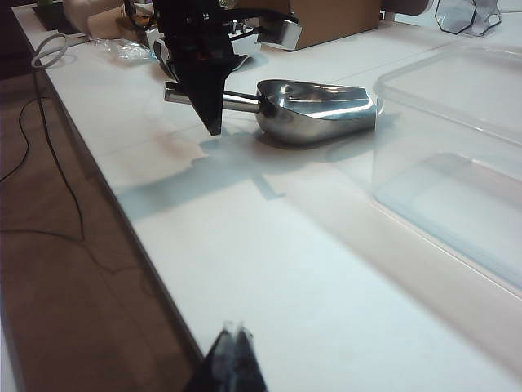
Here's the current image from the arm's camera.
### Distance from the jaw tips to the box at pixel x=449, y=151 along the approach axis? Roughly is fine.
About 19 centimetres.

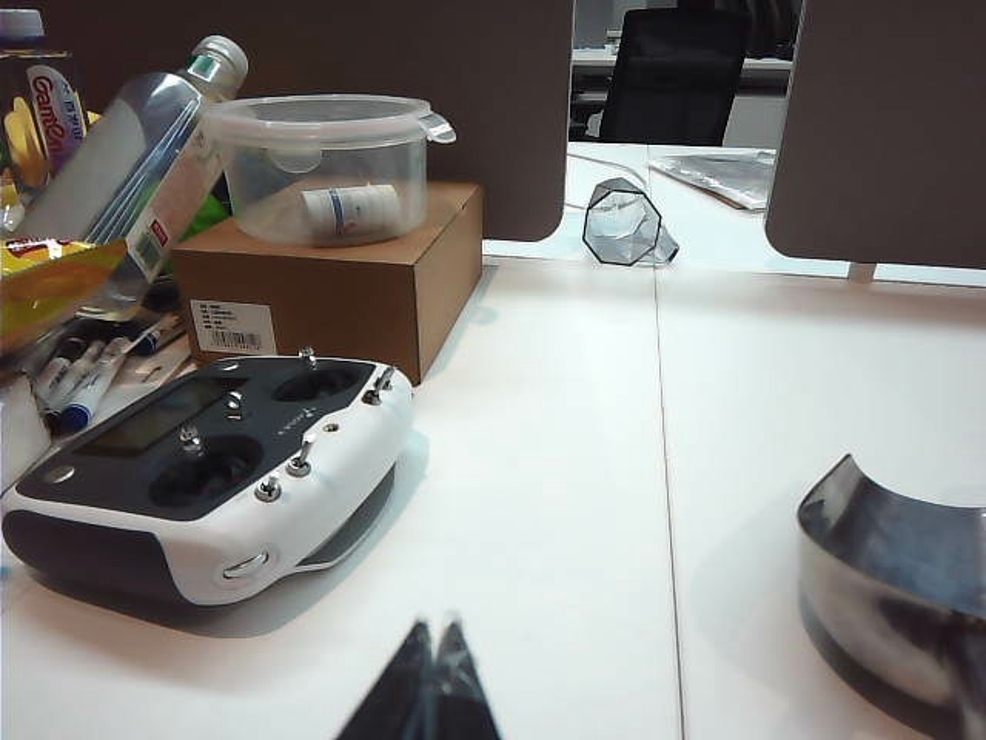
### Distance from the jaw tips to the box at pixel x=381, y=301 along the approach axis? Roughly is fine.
About 36 centimetres.

